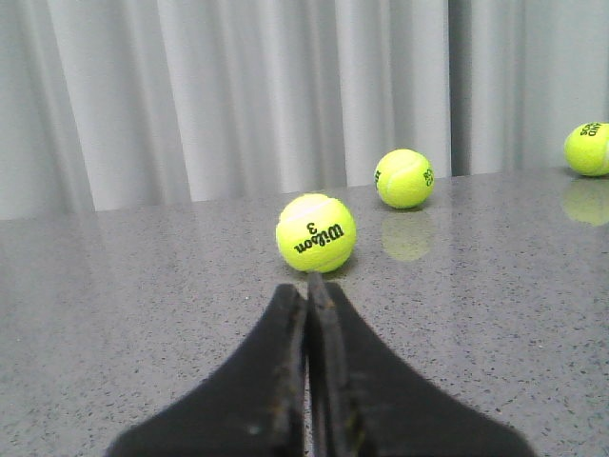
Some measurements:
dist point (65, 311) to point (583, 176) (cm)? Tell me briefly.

Best guess: 59.8 centimeters.

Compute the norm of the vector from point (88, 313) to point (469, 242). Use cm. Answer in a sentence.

That's roughly 33.4 centimeters.

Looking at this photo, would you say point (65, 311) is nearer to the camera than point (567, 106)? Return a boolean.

True

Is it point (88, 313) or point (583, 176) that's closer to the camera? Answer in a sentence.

The closer one is point (88, 313).

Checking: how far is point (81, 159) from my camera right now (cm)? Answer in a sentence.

It's 66.7 centimeters away.

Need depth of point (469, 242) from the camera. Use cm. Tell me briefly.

Roughly 43.1 centimeters from the viewpoint.

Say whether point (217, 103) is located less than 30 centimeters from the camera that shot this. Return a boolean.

False

